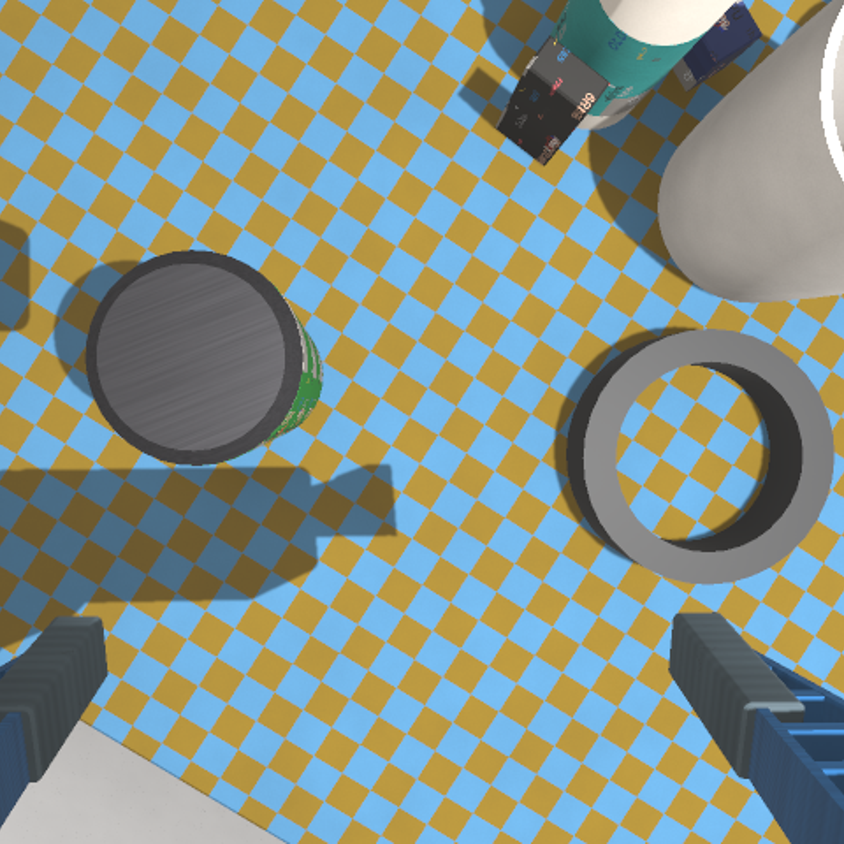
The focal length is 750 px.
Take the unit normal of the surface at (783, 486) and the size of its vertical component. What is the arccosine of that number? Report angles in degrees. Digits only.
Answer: 90
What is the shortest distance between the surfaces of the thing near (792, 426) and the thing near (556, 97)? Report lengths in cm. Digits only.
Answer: 8.5
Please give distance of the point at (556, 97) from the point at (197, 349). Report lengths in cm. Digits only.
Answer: 16.4
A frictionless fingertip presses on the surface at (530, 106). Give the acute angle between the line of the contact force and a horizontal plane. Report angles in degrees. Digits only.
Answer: 0
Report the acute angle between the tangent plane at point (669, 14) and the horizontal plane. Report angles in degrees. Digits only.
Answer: 70
